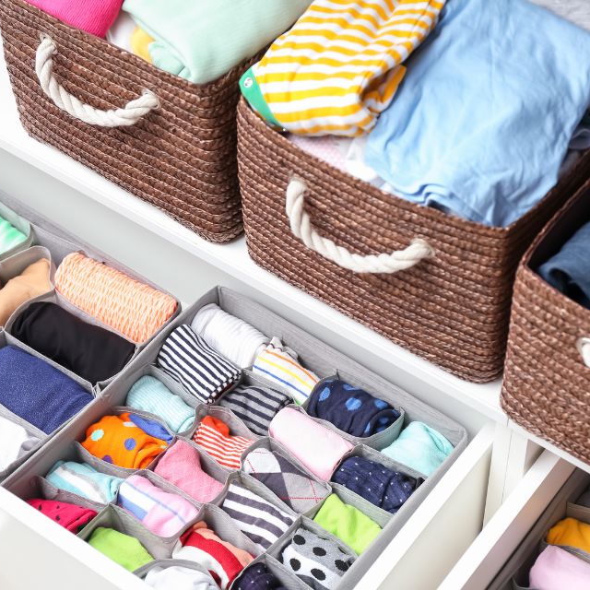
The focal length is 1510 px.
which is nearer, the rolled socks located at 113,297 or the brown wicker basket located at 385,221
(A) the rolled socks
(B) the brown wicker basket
B
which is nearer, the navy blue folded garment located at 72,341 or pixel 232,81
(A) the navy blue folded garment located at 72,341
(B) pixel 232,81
B
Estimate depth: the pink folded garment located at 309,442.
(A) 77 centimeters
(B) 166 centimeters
B
